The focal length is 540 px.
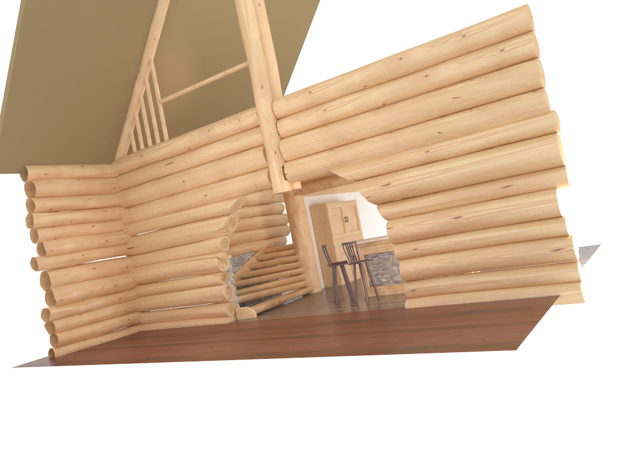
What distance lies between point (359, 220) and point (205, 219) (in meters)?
5.79

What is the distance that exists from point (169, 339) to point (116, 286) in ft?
9.50

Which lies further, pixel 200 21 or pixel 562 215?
pixel 200 21

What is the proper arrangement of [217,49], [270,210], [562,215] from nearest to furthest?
1. [562,215]
2. [217,49]
3. [270,210]

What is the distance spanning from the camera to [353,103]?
10067 millimetres

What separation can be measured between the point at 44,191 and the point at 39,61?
2.90 metres

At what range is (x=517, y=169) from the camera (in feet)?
28.0

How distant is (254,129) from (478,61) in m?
4.81

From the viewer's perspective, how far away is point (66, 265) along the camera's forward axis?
41.7 feet

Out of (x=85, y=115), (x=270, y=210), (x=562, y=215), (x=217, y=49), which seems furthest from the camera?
(x=270, y=210)

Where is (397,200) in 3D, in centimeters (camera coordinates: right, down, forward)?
(157, -62, 995)

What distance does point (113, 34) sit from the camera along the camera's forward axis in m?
12.2

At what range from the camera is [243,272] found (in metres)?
14.9

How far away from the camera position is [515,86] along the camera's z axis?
8.44 meters

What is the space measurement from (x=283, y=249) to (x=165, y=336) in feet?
15.0

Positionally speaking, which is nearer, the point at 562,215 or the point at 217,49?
the point at 562,215

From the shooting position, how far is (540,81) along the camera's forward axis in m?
8.27

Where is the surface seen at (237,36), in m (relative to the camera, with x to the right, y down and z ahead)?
(-2.07, -5.52, 15.14)

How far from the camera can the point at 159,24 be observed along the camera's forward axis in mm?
12779

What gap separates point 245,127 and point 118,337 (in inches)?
244

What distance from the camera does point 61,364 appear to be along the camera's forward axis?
10985 millimetres

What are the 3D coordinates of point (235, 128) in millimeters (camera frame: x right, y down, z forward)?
(-1653, -2272, 11683)

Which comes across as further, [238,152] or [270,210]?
[270,210]
